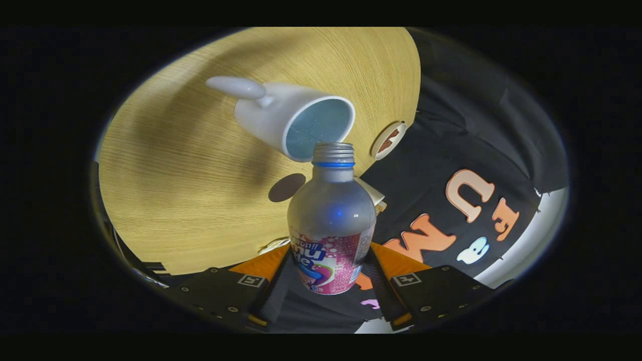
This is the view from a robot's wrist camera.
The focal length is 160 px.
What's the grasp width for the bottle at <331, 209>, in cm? ~6.1 centimeters.
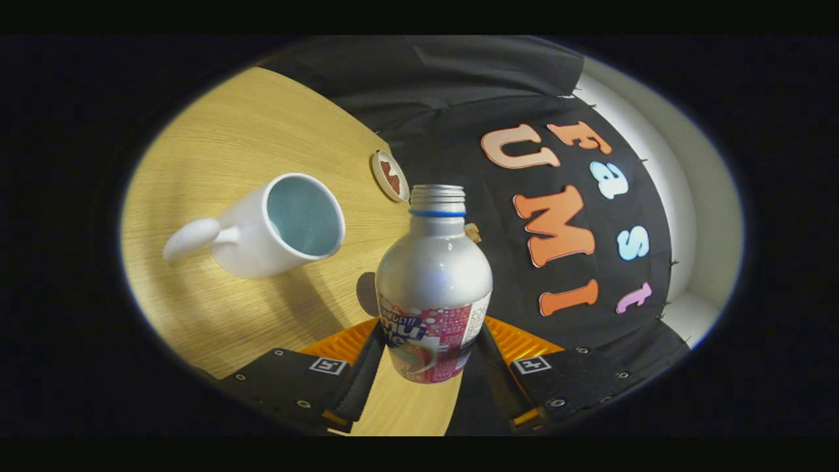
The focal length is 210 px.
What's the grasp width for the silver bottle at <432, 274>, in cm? ~6.3 centimeters.
